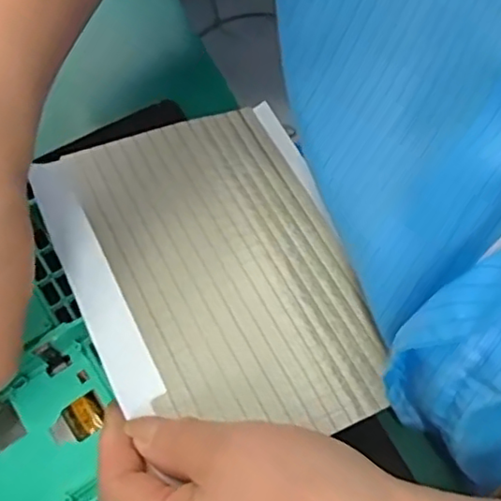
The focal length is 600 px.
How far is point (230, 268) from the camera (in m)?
0.302
